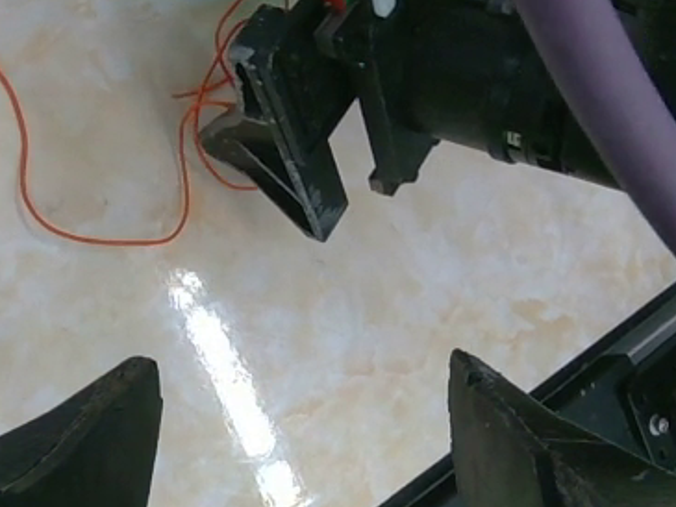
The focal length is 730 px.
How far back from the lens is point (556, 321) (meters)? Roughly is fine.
0.45 meters.
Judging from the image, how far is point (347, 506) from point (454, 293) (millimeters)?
129 millimeters.
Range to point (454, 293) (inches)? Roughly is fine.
16 inches.
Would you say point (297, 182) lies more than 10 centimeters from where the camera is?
Yes.
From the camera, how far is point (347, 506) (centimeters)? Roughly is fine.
36 centimeters.
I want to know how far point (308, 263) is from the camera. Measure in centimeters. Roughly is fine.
36 centimeters.
